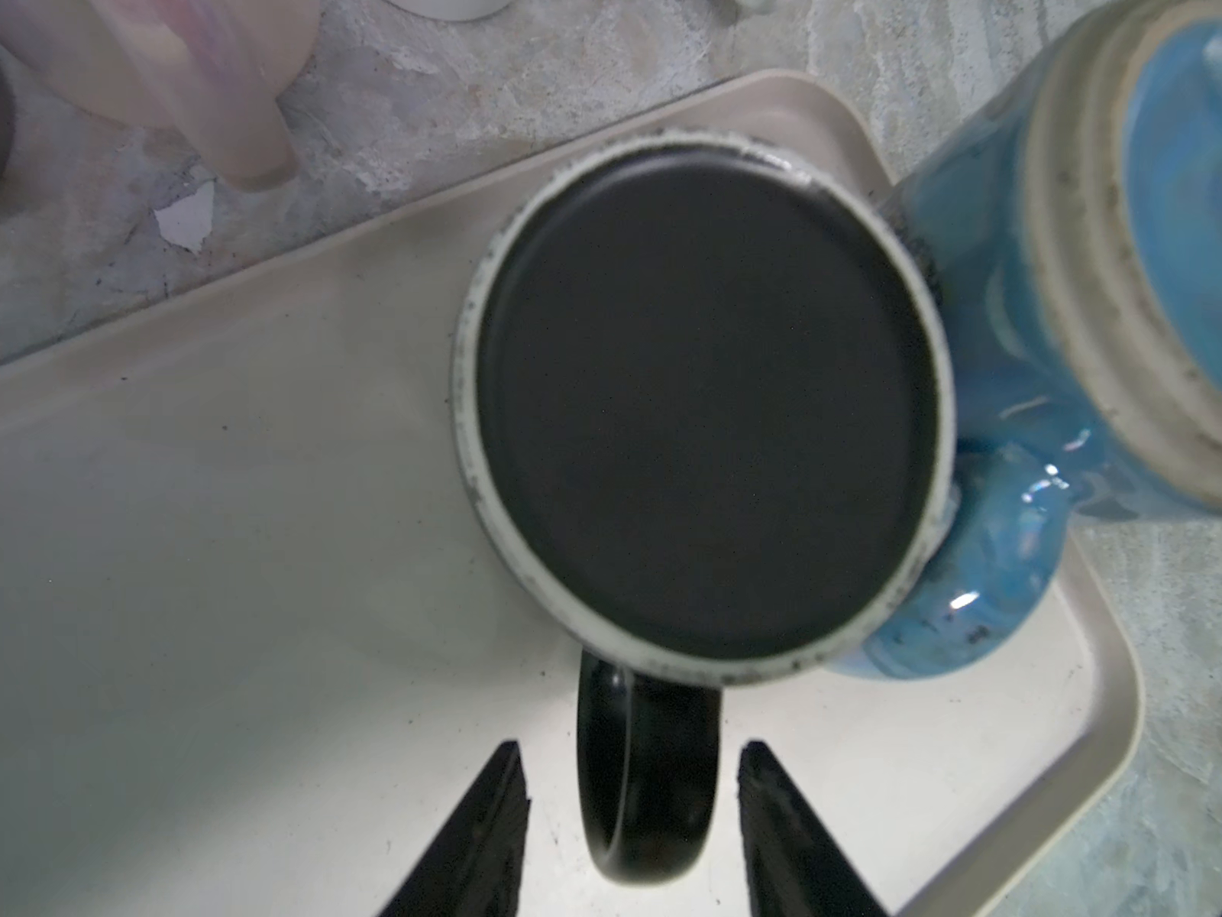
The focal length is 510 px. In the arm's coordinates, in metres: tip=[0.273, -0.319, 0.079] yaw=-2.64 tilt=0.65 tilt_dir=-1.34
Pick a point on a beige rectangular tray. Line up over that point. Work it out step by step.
Beige rectangular tray: at (234, 651)
Where the gripper would land: (630, 759)
Gap right in the image: about -0.099 m
Gap up in the image: about 0.010 m
Image right, in the arm's axes = (cos(yaw), sin(yaw)) = (cos(-2.64), sin(-2.64)) = (-0.877, -0.481)
Image up, in the arm's axes = (-sin(yaw), cos(yaw)) = (0.481, -0.877)
Move = gap right * image right + gap up * image up = -0.099 * (-0.877, -0.481) + 0.010 * (0.481, -0.877) = (0.092, 0.039) m
New position = tip + move = (0.273, -0.319) + (0.092, 0.039) = (0.365, -0.280) m
Distance to move = sqrt(0.092^2 + 0.039^2) = 0.100 m
Lined up before moving (within 0.02 m)? 0.100 >= 0.02, so no
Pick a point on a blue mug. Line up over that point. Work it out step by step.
Blue mug: at (1136, 227)
Where the gripper would land: (630, 759)
Gap right in the image: about 0.070 m
Gap up in the image: about 0.080 m
Image right, in the arm's axes = (cos(yaw), sin(yaw)) = (cos(-2.64), sin(-2.64)) = (-0.877, -0.481)
Image up, in the arm's axes = (-sin(yaw), cos(yaw)) = (0.481, -0.877)
Move = gap right * image right + gap up * image up = 0.070 * (-0.877, -0.481) + 0.080 * (0.481, -0.877) = (-0.023, -0.104) m
New position = tip + move = (0.273, -0.319) + (-0.023, -0.104) = (0.250, -0.423) m
Distance to move = sqrt((-0.023)^2 + (-0.104)^2) = 0.107 m
Lined up before moving (within 0.02 m)? 0.107 >= 0.02, so no
